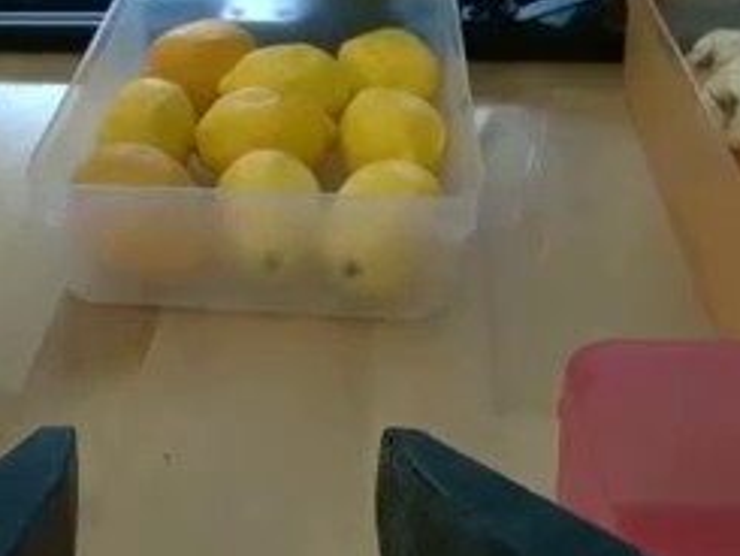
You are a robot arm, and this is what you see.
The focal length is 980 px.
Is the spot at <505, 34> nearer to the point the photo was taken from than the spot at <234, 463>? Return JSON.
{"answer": false}
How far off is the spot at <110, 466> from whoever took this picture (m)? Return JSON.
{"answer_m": 0.355}
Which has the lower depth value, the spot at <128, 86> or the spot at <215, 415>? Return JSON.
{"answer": "spot at <215, 415>"}
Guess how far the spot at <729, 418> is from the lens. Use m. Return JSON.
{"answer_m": 0.344}
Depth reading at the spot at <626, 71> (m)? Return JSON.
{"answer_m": 0.596}
